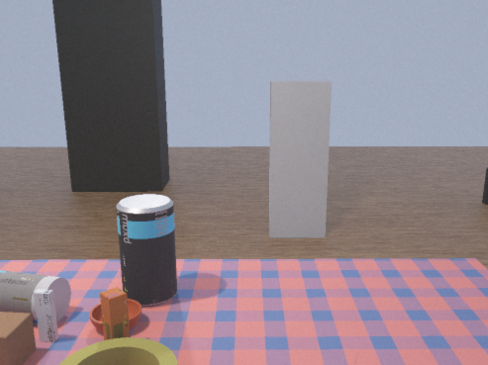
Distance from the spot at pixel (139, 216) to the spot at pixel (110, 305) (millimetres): 112
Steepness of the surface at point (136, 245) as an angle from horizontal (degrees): 90
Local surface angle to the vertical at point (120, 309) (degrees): 0
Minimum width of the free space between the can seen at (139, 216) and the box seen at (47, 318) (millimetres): 90
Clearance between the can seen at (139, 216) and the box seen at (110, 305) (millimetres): 69
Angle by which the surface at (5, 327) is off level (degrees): 1
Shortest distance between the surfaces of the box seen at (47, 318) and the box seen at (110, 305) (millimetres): 56
